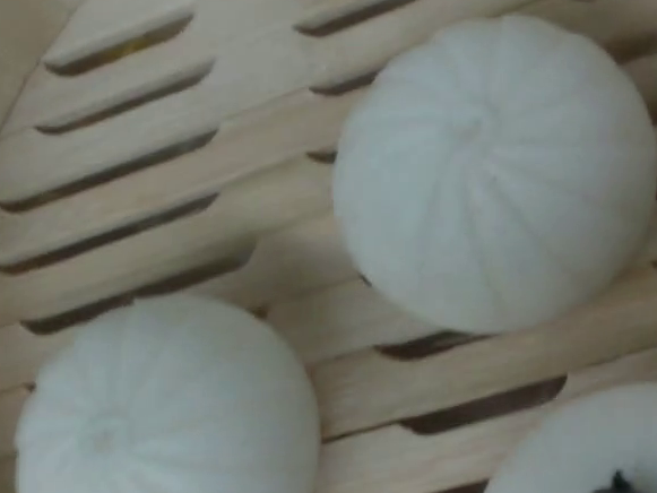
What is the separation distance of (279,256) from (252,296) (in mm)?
10

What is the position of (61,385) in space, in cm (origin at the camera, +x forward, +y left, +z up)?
(17.0, 4.5, -2.3)

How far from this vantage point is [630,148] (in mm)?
160

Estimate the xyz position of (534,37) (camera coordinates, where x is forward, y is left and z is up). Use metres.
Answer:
(0.172, -0.033, 0.034)

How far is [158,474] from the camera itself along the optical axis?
6.07 inches

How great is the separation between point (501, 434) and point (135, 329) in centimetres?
6.6

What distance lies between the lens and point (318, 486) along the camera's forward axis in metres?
0.187

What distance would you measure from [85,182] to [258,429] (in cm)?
8.7

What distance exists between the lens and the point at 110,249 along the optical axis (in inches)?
8.49

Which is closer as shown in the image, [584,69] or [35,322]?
[584,69]

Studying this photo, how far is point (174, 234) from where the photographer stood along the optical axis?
21.3 centimetres

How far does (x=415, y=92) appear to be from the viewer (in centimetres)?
17.2

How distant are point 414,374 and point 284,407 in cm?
3.0

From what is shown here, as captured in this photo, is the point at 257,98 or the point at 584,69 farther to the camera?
the point at 257,98

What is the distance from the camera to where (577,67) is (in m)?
0.166

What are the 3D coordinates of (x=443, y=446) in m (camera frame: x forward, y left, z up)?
(0.182, -0.021, -0.036)

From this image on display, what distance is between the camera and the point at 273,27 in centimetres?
22.2

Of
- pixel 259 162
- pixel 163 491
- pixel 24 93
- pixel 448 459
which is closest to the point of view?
pixel 163 491

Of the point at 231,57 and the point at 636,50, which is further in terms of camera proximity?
the point at 231,57

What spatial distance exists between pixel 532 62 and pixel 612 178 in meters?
0.024

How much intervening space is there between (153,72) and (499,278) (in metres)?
0.103

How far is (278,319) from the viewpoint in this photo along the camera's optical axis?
0.199 m

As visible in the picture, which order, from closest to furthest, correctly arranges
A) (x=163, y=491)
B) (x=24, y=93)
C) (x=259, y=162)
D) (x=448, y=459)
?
(x=163, y=491)
(x=448, y=459)
(x=259, y=162)
(x=24, y=93)
